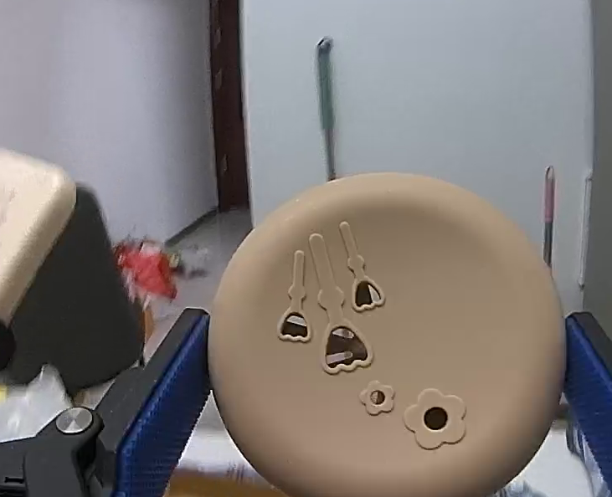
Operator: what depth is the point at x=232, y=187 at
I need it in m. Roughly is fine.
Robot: About 4.32 meters.
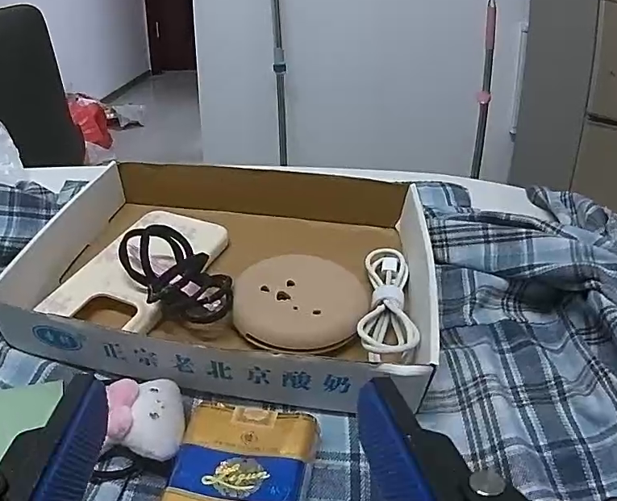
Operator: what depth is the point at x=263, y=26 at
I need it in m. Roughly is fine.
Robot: About 1.28 meters.
